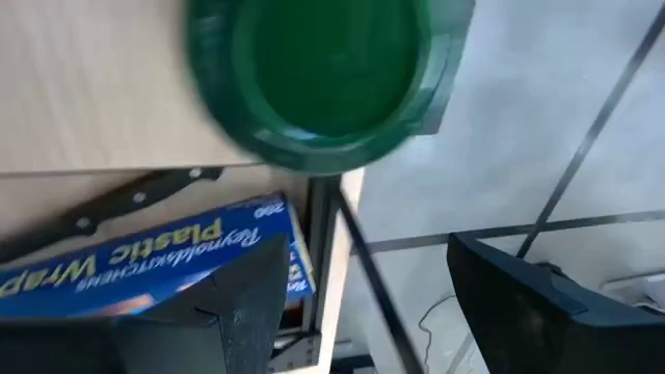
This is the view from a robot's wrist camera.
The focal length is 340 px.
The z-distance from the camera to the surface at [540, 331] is 0.064m.
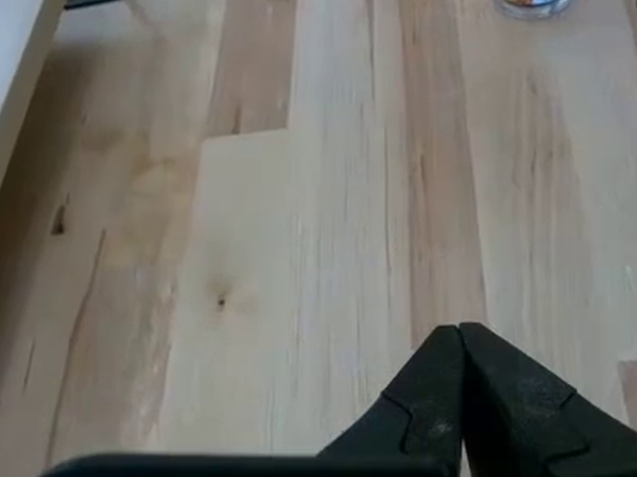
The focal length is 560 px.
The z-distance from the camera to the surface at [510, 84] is 0.254m.
